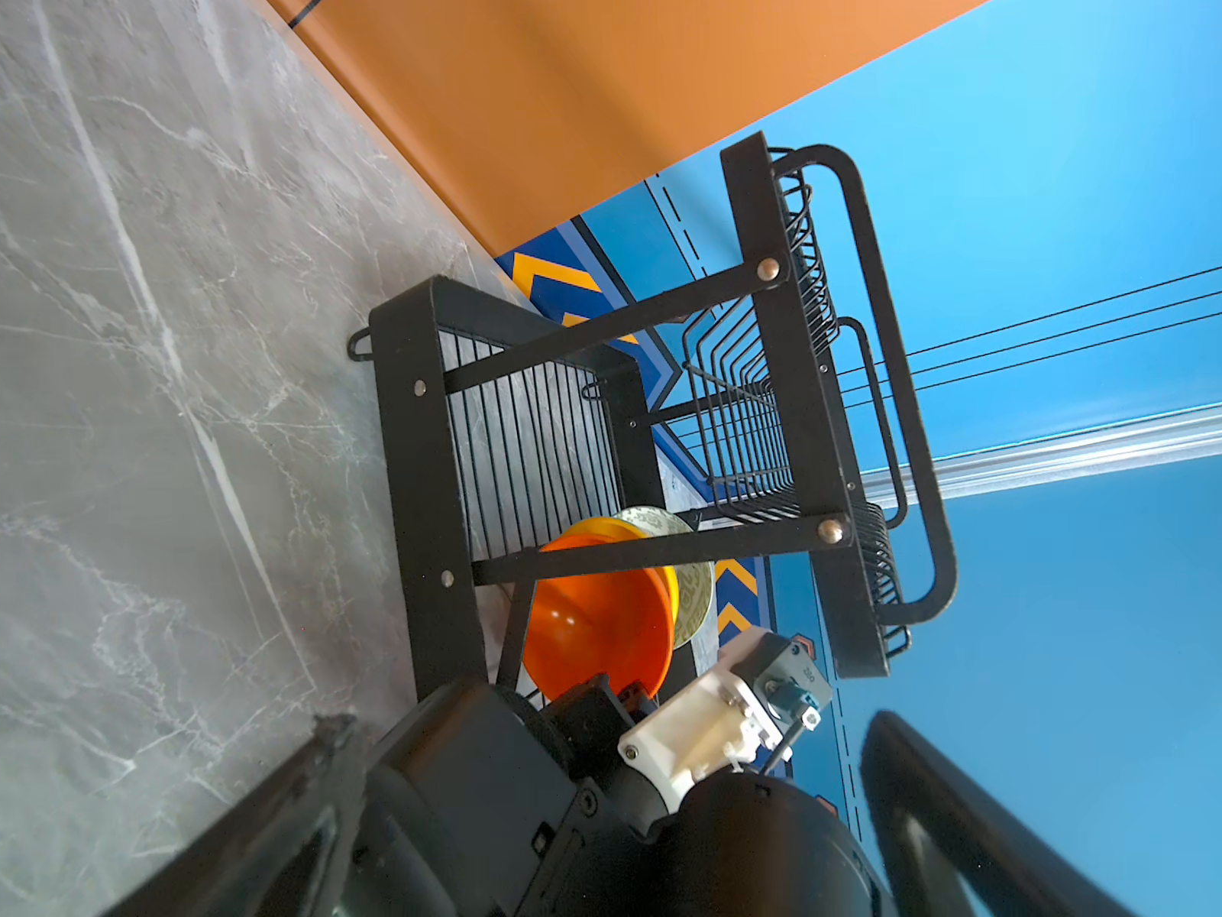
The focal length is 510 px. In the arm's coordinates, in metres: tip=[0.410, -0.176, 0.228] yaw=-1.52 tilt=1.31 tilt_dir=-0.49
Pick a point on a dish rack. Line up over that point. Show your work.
Dish rack: pixel (419, 477)
Spot straight below the gripper: (93, 747)
Offset right in the image ≈ 0.082 m
Offset up in the image ≈ 0.126 m
Image right, in the arm's axes = (cos(yaw), sin(yaw)) = (cos(-1.52), sin(-1.52)) = (0.051, -0.999)
Image up, in the arm's axes = (-sin(yaw), cos(yaw)) = (0.999, 0.051)
Move = offset right * image right + offset up * image up = 0.082 * (0.051, -0.999) + 0.126 * (0.999, 0.051) = (0.130, -0.075) m
New position = tip + move = (0.410, -0.176) + (0.130, -0.075) = (0.540, -0.251) m
Distance to move = sqrt(0.130^2 + (-0.075)^2) = 0.150 m
Lined up before the move (within 0.02 m)? 0.150 >= 0.02, so no
